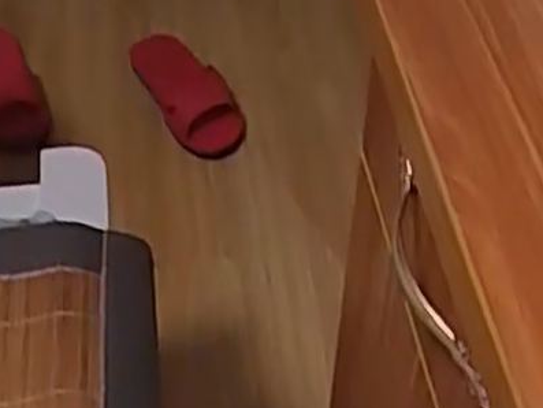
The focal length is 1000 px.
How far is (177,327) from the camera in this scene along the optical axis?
3.623 ft

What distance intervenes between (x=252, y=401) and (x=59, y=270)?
401mm

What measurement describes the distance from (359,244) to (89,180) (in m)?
0.205

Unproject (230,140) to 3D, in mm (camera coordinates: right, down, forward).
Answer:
(-54, -83, 1308)

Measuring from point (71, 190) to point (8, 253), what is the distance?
0.083 m

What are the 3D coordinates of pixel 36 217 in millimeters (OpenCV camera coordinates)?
(-173, 10, 728)

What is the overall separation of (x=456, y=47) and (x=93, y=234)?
0.324 metres

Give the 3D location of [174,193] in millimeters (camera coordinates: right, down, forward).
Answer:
(-115, -12, 1171)

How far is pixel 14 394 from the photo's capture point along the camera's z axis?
2.039 ft

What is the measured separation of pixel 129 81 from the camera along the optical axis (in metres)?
1.207

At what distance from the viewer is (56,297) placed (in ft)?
2.149

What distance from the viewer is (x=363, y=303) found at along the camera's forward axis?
73.7 cm

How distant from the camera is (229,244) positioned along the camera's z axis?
115.5 centimetres

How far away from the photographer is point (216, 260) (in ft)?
3.864

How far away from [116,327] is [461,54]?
341mm

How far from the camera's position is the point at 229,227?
1.146 metres

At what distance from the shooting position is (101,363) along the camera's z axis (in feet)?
2.091
